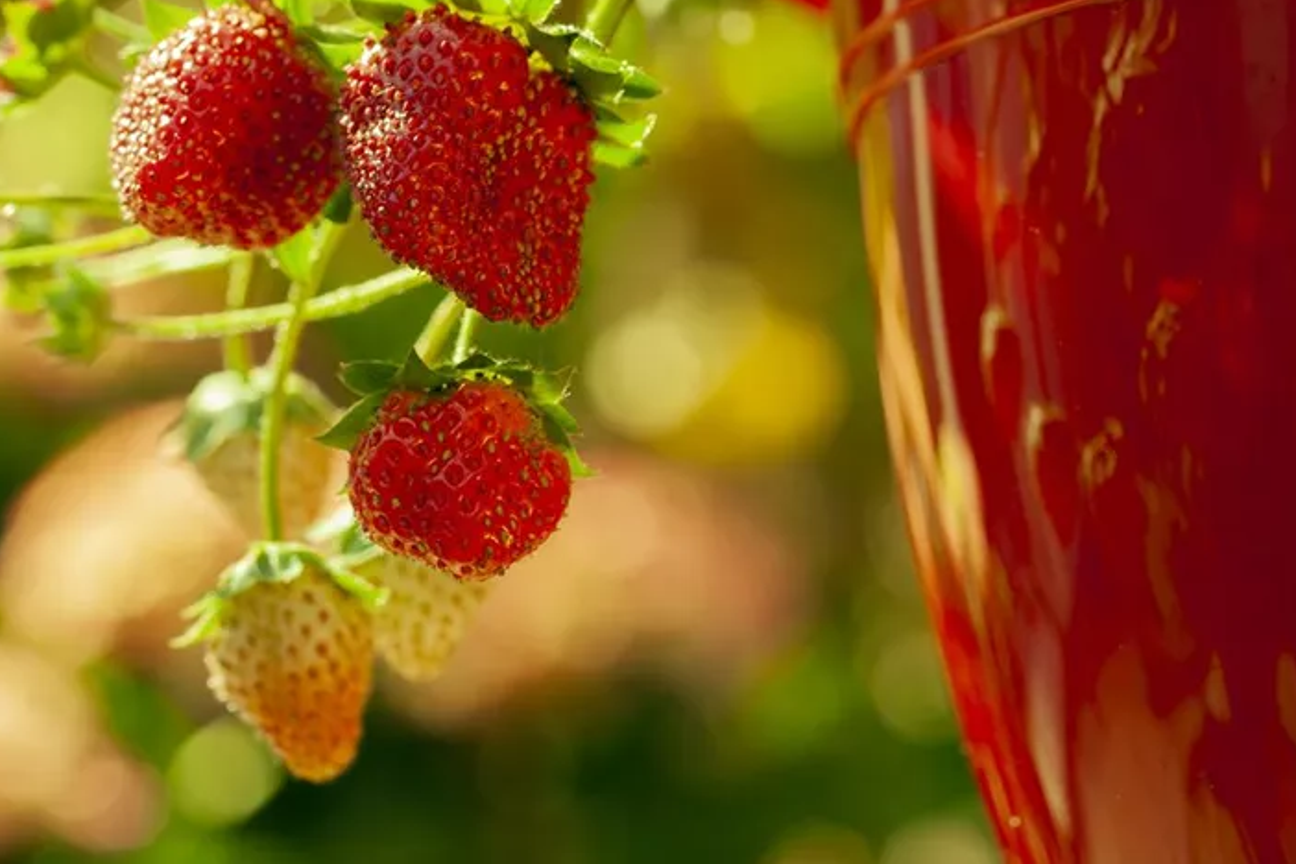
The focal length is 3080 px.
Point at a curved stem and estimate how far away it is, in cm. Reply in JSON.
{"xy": [276, 312], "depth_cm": 30.4}
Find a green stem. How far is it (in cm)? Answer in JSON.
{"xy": [285, 373], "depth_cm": 30.8}
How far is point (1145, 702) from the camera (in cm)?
26.4
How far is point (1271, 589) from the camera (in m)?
0.256
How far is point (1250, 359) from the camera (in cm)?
25.5
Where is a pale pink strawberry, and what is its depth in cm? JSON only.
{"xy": [296, 669], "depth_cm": 30.2}
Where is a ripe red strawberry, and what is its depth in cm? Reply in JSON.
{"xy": [471, 161], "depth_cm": 26.7}
